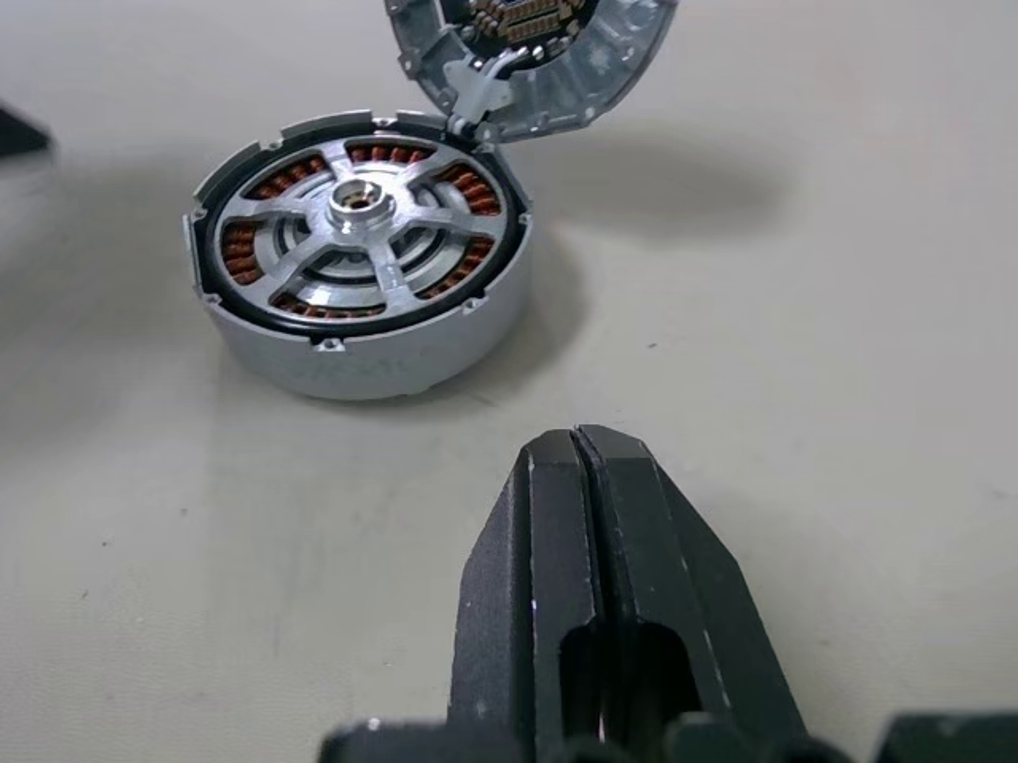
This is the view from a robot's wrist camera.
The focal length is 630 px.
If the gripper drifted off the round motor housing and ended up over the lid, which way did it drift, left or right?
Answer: right
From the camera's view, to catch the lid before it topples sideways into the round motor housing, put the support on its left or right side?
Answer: left
